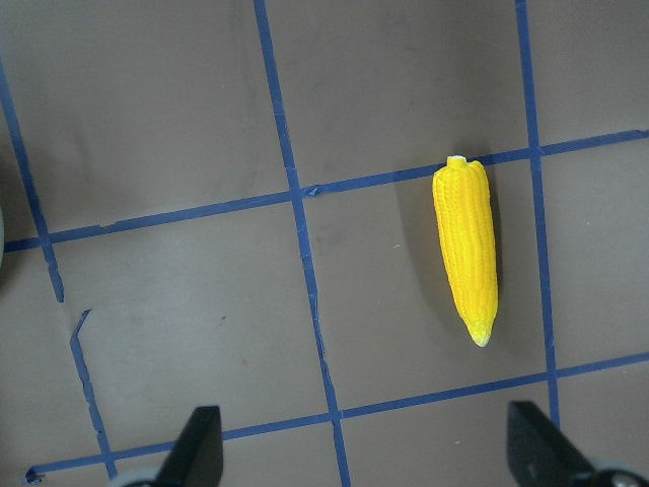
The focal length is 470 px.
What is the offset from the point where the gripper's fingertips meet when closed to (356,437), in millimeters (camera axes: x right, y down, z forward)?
(21, 154, 358)

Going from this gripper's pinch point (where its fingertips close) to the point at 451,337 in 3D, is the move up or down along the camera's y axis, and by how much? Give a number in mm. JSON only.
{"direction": "down", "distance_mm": 40}

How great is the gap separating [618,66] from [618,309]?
24.9 cm

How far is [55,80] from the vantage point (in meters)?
0.43

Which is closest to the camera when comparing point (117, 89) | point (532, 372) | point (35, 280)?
point (117, 89)

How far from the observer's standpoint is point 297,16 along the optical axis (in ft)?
1.41

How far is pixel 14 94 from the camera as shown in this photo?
42.9cm

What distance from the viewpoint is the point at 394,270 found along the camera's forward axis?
0.48 m

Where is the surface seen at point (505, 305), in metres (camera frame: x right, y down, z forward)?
(0.189, 0.064, 0.496)

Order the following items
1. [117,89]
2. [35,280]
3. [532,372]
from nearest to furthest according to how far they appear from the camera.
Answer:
[117,89] → [35,280] → [532,372]

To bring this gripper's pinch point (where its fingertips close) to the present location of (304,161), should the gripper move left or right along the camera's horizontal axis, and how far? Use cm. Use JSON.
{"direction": "left", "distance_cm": 3.3}

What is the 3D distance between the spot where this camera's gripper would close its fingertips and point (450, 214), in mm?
302

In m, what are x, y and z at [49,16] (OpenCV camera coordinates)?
(-0.247, -0.204, 0.417)

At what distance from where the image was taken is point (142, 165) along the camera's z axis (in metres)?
0.45

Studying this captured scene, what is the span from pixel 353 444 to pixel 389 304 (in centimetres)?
16.6

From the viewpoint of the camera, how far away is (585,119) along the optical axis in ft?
1.51

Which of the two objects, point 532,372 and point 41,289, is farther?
point 532,372

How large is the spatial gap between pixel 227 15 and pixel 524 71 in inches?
11.13

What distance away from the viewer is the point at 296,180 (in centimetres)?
45.8

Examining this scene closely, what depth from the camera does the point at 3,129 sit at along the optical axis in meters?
0.43

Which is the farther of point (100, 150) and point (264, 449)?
point (264, 449)

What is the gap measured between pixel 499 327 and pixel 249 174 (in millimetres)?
305

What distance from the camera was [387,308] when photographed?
0.49 m

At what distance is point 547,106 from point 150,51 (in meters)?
0.38

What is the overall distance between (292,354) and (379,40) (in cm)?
32.2

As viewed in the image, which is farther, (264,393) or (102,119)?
(264,393)

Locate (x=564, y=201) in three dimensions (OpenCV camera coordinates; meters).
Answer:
(0.241, -0.044, 0.476)
